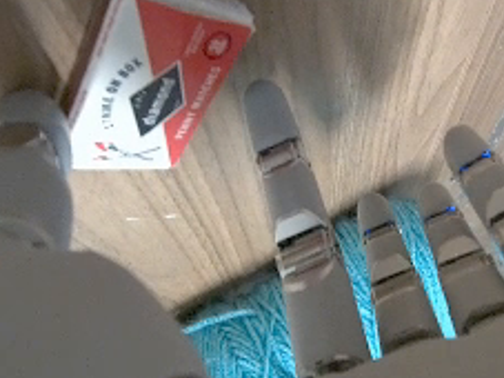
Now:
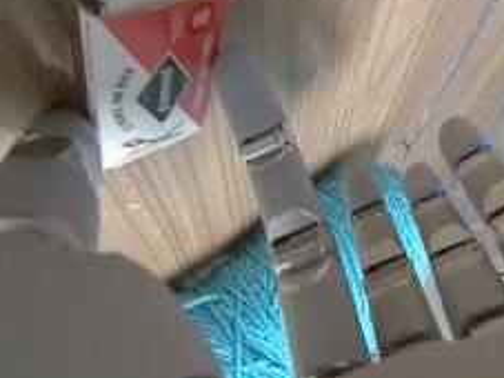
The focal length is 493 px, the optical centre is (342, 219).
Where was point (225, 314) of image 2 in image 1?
[258, 330]
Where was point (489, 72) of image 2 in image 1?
out of view
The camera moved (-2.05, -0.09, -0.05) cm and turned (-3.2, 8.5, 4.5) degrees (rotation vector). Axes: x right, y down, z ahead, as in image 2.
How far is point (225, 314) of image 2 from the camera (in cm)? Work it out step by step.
Same point in image 1: (258, 330)
Lens distortion: small, but non-square pixels can throw off triangulation
Depth ≈ 27.9 cm
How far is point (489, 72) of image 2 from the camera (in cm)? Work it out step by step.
Same point in image 1: out of view, so can't triangulate
Depth ≈ 46.4 cm
